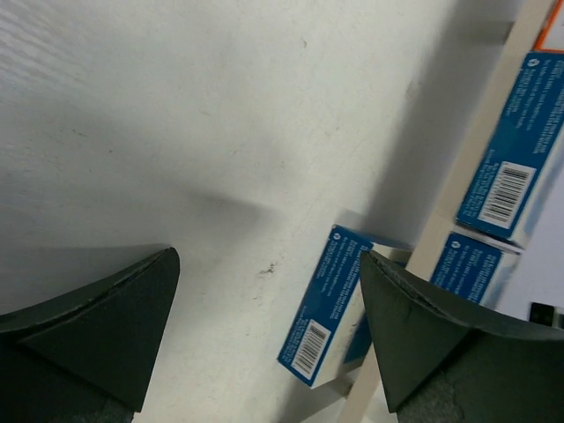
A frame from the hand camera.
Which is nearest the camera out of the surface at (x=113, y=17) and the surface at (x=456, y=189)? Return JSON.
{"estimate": "surface at (x=113, y=17)"}
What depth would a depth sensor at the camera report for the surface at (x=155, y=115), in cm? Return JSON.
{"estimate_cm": 12.3}
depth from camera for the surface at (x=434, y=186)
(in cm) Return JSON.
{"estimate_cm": 38.2}
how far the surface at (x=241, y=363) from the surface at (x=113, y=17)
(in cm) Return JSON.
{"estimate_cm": 19.8}
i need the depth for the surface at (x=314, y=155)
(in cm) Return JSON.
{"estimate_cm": 20.0}
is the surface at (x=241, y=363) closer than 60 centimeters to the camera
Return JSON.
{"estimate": true}
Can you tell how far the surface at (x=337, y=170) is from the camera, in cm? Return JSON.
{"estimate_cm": 22.4}
